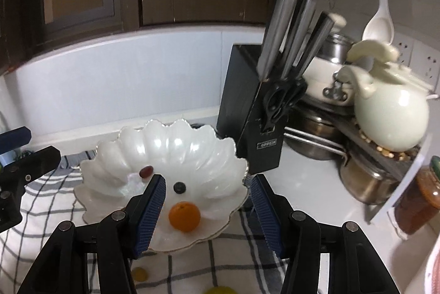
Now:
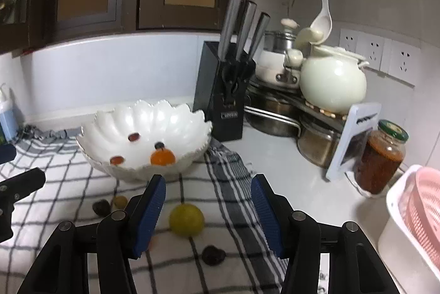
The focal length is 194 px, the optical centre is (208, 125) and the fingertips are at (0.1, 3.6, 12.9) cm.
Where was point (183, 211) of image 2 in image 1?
out of view
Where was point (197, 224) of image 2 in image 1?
out of view
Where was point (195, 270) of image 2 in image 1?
out of view
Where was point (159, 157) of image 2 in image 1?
[181, 220]
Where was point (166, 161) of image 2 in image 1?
[191, 228]
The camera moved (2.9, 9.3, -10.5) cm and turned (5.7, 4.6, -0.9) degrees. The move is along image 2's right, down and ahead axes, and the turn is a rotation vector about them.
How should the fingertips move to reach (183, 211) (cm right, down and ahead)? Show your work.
In image 1: out of view, so can't triangulate
Estimated depth ≈ 23.1 cm
Right of the camera ≈ -3.3 cm
Down from the camera ≈ 11.0 cm
From the fingertips = (right, down, depth) - fingertips = (-3.3, 11.0, 23.1) - (0.1, 3.6, 12.9) = (-3.4, 7.4, 10.2) cm
Between the fingers? no
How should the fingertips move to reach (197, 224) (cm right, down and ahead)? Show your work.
In image 1: out of view, so can't triangulate
Estimated depth ≈ 22.4 cm
Right of the camera ≈ -1.4 cm
Down from the camera ≈ 12.6 cm
From the fingertips = (right, down, depth) - fingertips = (-1.4, 12.6, 22.4) - (0.1, 3.6, 12.9) = (-1.5, 9.0, 9.5) cm
Between the fingers? no
